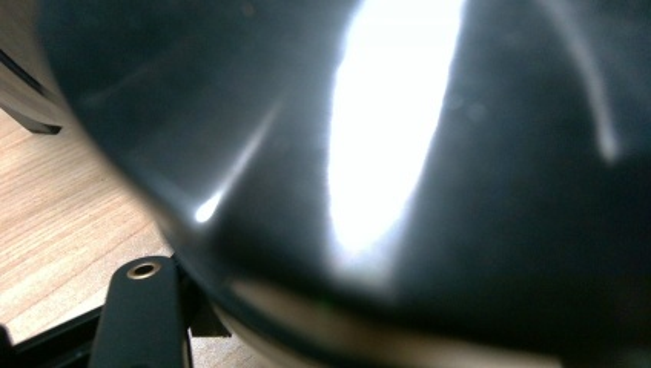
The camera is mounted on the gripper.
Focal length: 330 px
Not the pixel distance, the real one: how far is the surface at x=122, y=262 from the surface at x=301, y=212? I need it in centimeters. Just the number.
6.4
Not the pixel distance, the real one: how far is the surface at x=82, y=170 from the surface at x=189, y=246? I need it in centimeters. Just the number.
6.5
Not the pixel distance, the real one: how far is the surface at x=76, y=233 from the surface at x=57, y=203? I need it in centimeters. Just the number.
1.7
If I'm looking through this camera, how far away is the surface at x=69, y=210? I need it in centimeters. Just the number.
11.9
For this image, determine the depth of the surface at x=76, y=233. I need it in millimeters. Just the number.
114
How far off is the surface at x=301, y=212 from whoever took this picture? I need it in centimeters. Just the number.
9.6
